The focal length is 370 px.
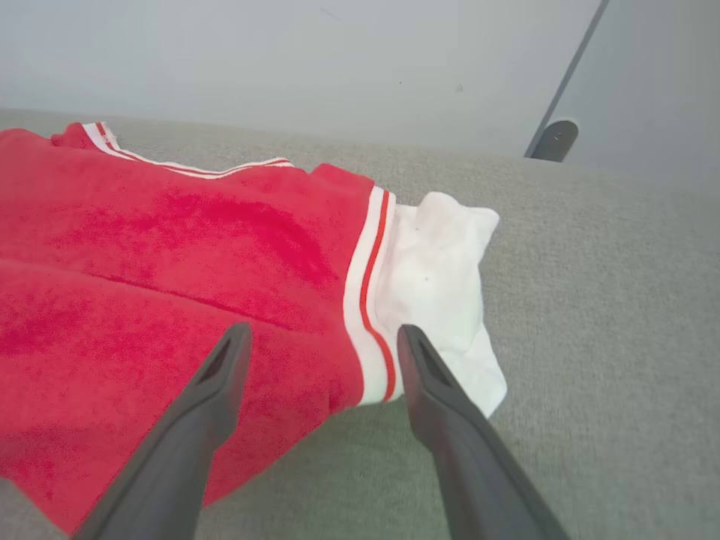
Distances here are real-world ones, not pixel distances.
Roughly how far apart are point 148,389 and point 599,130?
53.4 centimetres

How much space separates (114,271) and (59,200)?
0.244ft

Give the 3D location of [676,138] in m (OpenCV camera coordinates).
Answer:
(0.371, -0.155, 0.463)

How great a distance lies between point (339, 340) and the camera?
155 mm

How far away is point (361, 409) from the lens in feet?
0.537

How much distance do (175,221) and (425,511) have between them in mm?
184

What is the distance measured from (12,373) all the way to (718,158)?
0.683 m

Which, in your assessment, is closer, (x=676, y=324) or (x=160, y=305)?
(x=160, y=305)

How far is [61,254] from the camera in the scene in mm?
175

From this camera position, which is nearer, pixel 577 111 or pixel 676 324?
pixel 676 324

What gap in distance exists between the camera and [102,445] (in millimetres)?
114

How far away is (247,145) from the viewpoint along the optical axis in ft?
0.873

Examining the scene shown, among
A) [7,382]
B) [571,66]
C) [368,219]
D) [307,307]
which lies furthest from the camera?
[571,66]

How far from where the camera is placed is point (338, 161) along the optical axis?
26.3 centimetres

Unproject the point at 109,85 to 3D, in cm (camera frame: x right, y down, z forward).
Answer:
(-32.5, -24.2, 44.3)

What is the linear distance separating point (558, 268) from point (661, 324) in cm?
5.7

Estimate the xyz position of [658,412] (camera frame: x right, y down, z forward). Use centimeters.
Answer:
(13.6, 6.5, 18.1)

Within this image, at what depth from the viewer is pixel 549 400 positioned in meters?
0.177

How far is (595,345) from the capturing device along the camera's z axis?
197 millimetres

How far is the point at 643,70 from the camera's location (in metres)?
0.404

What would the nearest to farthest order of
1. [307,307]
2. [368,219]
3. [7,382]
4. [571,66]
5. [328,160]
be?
1. [7,382]
2. [307,307]
3. [368,219]
4. [328,160]
5. [571,66]

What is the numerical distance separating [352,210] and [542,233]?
121 millimetres

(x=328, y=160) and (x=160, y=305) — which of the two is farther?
(x=328, y=160)
